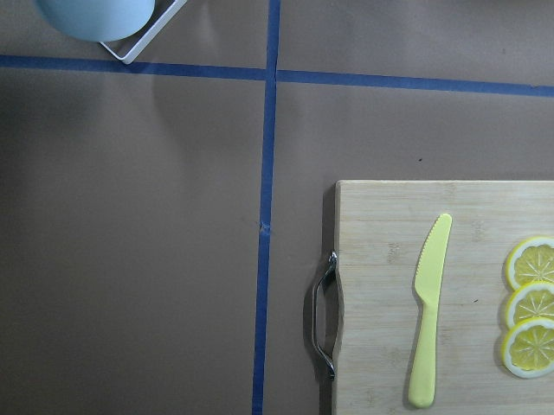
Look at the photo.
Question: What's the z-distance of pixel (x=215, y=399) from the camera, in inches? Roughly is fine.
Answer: Around 14 inches.

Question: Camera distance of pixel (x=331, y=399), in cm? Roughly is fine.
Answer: Around 36 centimeters.

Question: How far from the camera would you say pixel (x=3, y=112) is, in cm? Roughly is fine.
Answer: Around 33 centimeters.

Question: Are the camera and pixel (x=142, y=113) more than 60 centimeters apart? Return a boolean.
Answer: False

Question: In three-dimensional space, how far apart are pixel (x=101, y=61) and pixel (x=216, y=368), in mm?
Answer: Around 276 millimeters.

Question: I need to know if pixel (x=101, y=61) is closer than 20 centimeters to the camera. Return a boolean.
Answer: False

